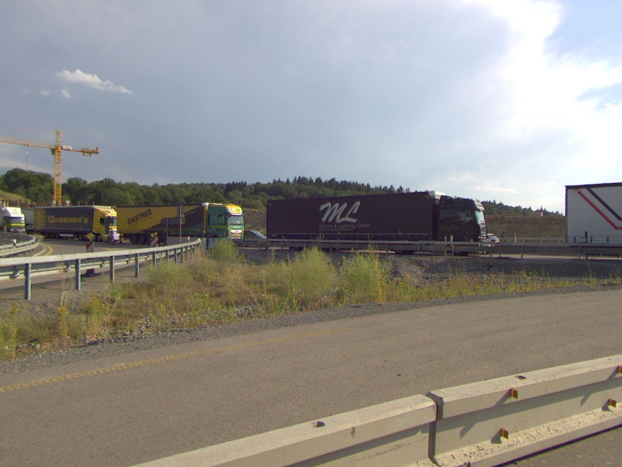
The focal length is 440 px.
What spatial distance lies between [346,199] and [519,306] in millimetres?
24323

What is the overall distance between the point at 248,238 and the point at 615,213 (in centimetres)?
2287

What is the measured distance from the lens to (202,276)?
59.5 ft

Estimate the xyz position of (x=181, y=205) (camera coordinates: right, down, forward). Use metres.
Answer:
(-10.46, -2.20, 34.93)

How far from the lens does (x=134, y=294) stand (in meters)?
12.5

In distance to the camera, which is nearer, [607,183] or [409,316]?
[409,316]

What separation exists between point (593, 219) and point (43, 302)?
2677 centimetres

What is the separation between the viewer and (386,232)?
102 feet

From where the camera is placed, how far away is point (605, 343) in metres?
6.46

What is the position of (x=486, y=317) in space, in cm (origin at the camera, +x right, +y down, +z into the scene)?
(294, 137, 781)

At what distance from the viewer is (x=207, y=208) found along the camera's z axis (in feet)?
133

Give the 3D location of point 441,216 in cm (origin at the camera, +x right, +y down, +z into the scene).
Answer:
(843, -105, 2975)

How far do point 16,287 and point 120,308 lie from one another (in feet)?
9.78

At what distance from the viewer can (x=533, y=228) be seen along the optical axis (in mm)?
48149

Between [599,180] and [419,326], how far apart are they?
23.5m

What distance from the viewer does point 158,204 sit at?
4381cm

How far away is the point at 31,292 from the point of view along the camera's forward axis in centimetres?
1072

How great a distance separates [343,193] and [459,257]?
1115 cm

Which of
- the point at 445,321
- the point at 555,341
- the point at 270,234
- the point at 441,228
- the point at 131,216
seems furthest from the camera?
the point at 131,216

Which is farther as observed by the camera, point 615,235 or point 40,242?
point 40,242

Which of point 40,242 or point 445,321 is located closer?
point 445,321

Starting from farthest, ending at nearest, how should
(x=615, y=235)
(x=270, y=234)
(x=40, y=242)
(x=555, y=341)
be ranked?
(x=40, y=242)
(x=270, y=234)
(x=615, y=235)
(x=555, y=341)

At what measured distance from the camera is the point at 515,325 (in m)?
7.27
